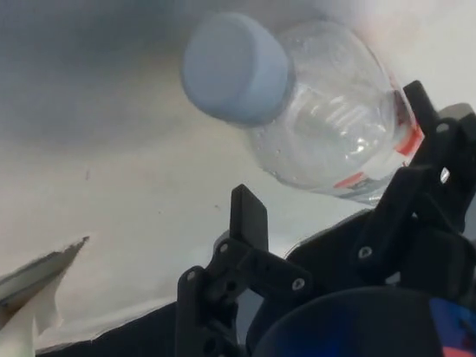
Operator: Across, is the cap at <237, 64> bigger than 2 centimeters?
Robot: Yep
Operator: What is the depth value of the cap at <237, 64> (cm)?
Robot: 16
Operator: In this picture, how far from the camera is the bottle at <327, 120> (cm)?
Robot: 19
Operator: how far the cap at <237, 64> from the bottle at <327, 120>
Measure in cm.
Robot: 5
